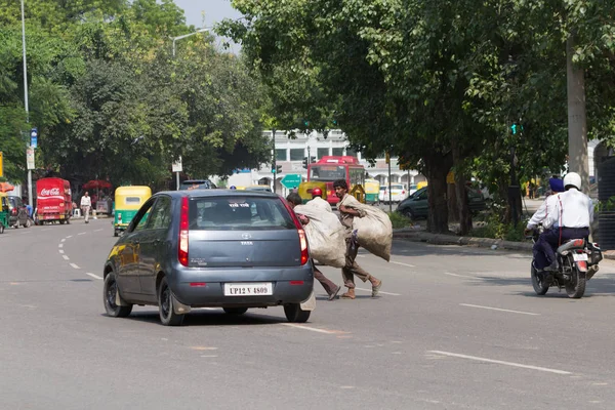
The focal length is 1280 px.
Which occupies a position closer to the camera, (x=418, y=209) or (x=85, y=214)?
(x=418, y=209)

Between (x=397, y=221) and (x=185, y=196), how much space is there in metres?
36.3

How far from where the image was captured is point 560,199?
18.2 meters

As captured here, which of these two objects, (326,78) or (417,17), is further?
(326,78)

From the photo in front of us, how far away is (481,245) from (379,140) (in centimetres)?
548

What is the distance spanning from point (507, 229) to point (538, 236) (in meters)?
17.8

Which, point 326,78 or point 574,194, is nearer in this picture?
point 574,194

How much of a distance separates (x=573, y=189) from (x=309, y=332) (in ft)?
21.5

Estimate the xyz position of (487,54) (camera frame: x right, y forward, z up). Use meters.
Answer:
(4.59, 32.62, 3.83)

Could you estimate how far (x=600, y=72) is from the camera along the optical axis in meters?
28.3

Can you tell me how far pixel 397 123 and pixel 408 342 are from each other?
25489 millimetres

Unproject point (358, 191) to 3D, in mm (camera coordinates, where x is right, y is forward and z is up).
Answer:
(2078, 52344, 567)

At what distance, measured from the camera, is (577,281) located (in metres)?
17.9

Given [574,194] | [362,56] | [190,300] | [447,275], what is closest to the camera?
[190,300]

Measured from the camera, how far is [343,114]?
40.6 m

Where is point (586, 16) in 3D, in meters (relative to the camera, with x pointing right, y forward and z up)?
(4.93, 22.58, 3.32)

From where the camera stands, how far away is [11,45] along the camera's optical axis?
74125 mm

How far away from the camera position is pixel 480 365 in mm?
10422

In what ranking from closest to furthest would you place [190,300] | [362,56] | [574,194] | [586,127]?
[190,300]
[574,194]
[586,127]
[362,56]

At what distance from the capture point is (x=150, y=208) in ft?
50.1

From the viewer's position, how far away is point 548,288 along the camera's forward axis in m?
20.2

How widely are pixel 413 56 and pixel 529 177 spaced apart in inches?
200

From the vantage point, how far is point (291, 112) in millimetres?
52531
